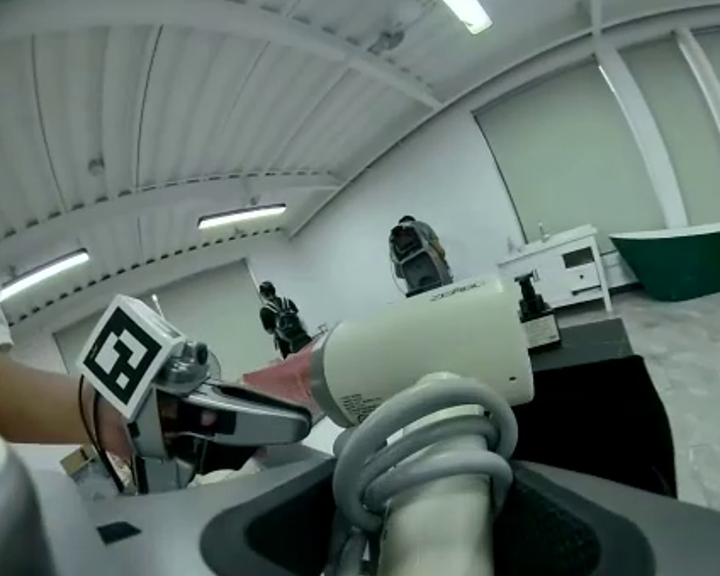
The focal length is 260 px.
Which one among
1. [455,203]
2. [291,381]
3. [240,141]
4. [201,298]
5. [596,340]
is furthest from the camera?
[201,298]

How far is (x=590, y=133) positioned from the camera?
1.907m

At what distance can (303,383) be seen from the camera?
1490mm

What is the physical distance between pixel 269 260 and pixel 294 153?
2.600m

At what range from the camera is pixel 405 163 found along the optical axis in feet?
11.640

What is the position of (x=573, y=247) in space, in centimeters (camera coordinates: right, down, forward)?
(190.3, -46.1, 187.2)

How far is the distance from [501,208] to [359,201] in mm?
2287

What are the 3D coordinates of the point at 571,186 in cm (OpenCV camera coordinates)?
(219.5, -123.2, 218.1)

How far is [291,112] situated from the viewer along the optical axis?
8.098 feet

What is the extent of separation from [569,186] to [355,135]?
8.739ft

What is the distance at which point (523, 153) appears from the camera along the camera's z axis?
2484mm

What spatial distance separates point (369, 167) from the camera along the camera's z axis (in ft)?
13.065

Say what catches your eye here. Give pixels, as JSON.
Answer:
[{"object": "grey cord", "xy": [416, 423]}]

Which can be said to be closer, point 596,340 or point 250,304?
point 596,340

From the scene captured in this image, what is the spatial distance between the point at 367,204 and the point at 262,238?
8.063ft

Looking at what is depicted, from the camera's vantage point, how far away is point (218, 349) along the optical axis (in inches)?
170.35

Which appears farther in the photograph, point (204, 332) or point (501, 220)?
point (204, 332)

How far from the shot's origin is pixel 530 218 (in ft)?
8.479
